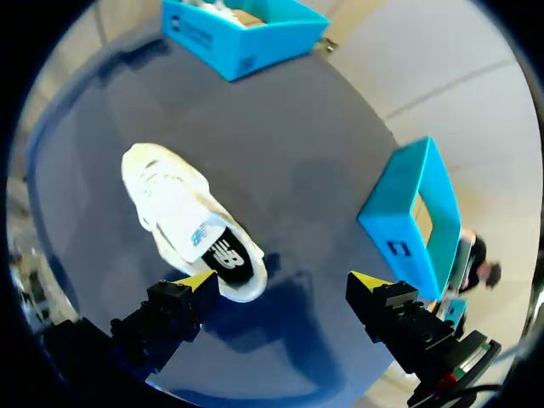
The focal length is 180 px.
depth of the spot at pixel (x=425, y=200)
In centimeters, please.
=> 49
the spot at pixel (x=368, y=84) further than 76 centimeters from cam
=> No
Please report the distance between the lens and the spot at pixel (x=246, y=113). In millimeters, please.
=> 309
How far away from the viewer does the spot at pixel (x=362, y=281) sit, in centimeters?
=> 9
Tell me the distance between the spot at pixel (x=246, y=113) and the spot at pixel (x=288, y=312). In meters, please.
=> 0.40
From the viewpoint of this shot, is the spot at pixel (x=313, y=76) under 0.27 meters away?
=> No
